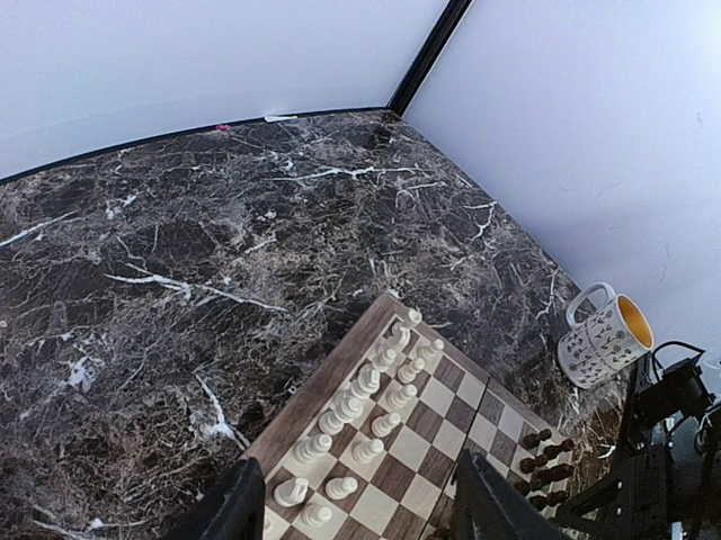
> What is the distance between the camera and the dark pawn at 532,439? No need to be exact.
The dark pawn at 532,439 sits about 0.33 m away.
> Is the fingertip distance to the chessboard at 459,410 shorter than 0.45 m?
Yes.
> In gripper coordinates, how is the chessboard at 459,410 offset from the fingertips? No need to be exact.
It's 0.10 m to the right, 0.16 m down and 0.19 m forward.
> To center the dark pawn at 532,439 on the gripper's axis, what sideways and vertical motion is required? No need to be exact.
To line the gripper up with the dark pawn at 532,439 in its own frame, it should move 0.18 m to the right and 0.20 m down.
